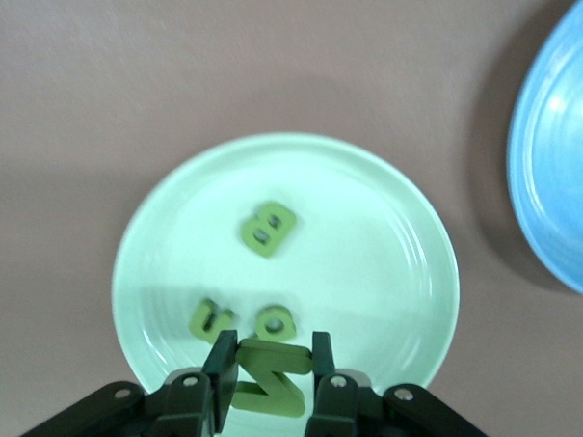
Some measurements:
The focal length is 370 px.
The camera depth at the surface at (521, 262) is 23.8 cm.
From the lens, the surface at (302, 54) is about 20.8 cm away.
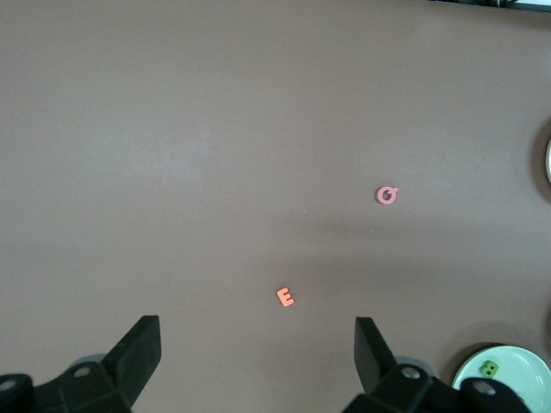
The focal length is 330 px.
The camera depth at the surface at (62, 278) is 59.8 cm.
From the lens, the surface at (192, 274) is about 60.8 cm away.
